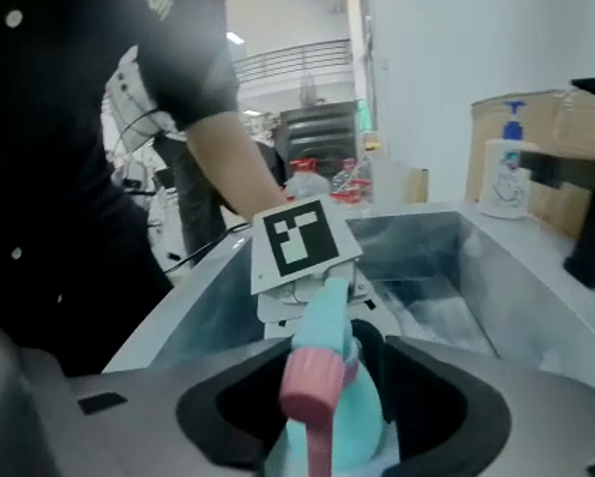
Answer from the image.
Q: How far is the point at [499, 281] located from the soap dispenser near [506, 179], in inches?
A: Around 5.8 inches.
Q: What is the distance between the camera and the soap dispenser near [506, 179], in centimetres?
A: Around 19.8 centimetres.
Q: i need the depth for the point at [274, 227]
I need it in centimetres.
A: Around 18.5 centimetres.
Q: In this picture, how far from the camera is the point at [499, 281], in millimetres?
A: Around 177 millimetres.
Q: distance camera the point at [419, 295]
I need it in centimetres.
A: Around 31.7 centimetres.
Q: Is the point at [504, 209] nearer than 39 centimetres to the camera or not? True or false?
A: True.
